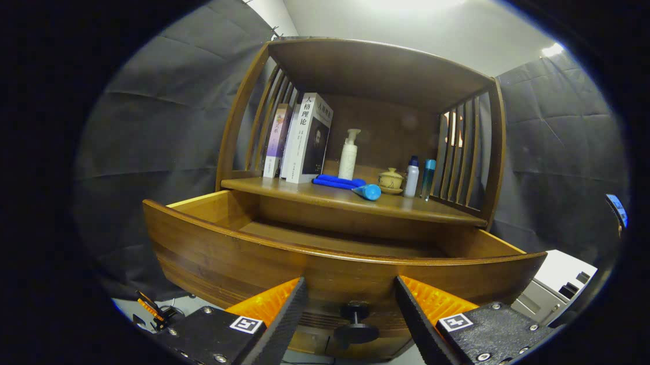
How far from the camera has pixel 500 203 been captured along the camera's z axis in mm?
800

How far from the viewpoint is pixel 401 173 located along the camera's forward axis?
63.0 centimetres

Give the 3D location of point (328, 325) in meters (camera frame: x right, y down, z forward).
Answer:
(-0.002, 0.157, 0.134)

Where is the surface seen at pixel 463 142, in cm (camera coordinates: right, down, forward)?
(36.3, -13.4, 40.3)

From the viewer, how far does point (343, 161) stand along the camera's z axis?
549mm

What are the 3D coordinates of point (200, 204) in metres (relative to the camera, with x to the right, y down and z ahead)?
(-0.201, 0.035, 0.256)

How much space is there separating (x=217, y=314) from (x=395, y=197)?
481mm

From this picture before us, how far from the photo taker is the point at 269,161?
1.640 ft

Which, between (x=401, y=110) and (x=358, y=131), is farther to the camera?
(x=401, y=110)

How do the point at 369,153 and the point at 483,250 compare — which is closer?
the point at 483,250

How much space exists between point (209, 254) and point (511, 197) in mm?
1456

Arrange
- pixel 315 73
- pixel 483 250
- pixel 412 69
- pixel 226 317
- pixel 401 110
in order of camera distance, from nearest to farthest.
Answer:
pixel 226 317 → pixel 483 250 → pixel 412 69 → pixel 315 73 → pixel 401 110

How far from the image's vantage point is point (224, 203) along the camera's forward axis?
0.325 metres

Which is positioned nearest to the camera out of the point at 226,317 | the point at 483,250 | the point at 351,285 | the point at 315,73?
the point at 226,317

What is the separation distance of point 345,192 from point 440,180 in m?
0.370

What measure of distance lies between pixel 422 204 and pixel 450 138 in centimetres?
29.3

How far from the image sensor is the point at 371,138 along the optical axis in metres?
0.638

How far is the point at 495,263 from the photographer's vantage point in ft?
0.370

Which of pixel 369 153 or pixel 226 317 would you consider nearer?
pixel 226 317

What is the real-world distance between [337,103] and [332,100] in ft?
0.074

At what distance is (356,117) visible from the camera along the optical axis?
0.640 metres

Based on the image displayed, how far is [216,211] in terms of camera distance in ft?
0.984

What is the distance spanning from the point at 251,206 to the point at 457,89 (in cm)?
63.9
